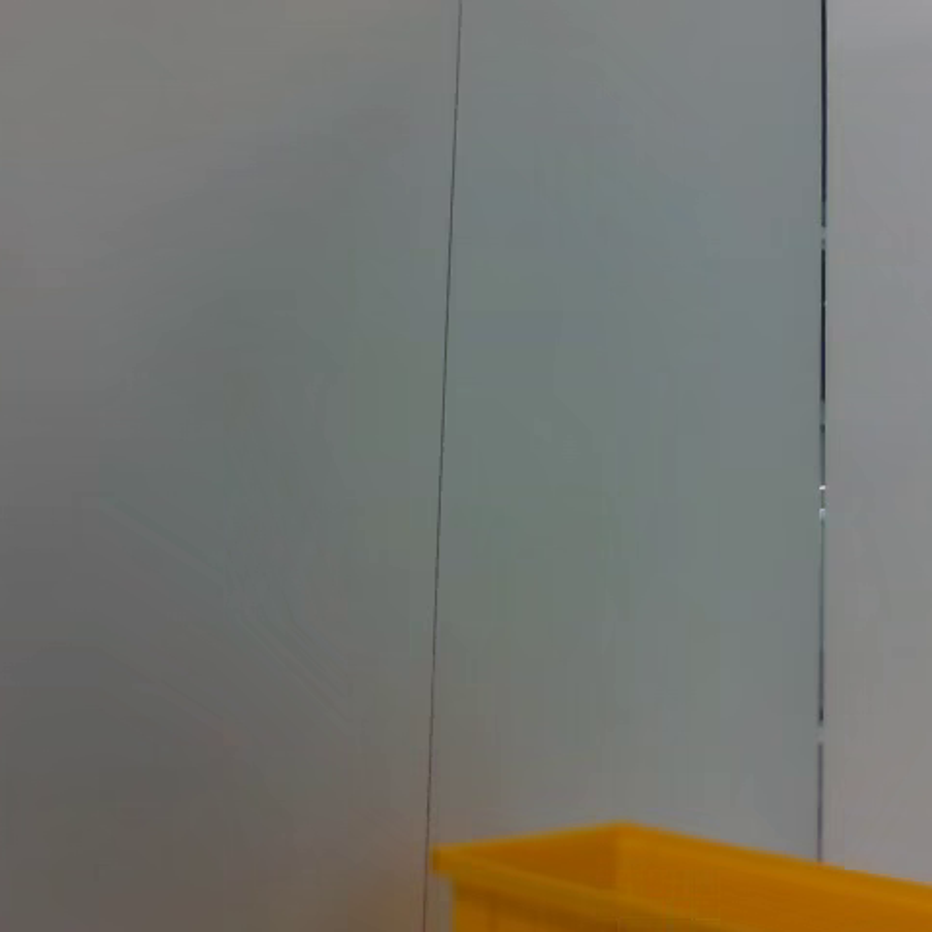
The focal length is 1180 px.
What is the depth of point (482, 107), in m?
0.676
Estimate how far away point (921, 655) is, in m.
0.838
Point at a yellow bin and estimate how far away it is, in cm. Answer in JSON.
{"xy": [643, 863], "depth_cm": 60.0}
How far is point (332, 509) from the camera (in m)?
0.584
